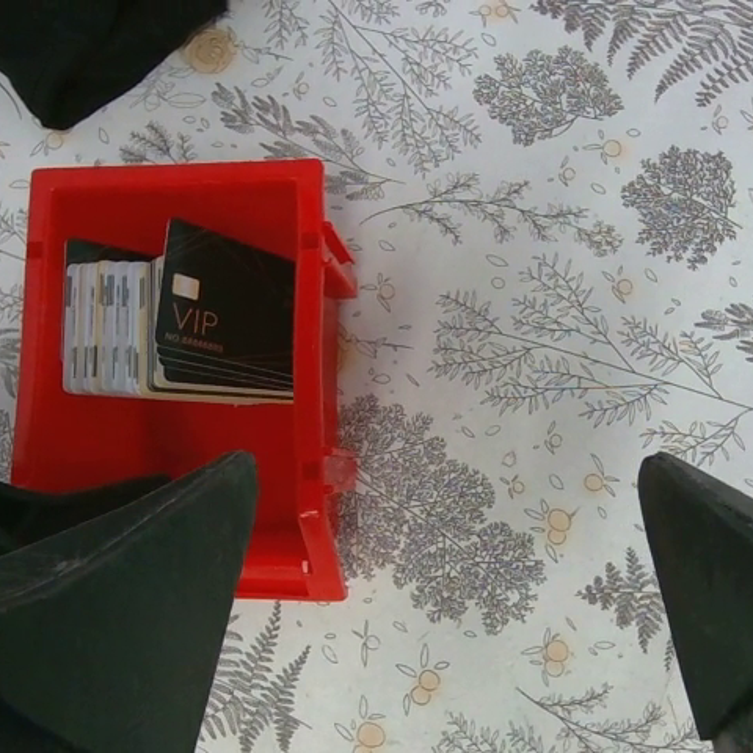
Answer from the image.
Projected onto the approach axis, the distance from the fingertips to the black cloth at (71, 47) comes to twenty-six centimetres.
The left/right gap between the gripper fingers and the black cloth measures nineteen centimetres left.
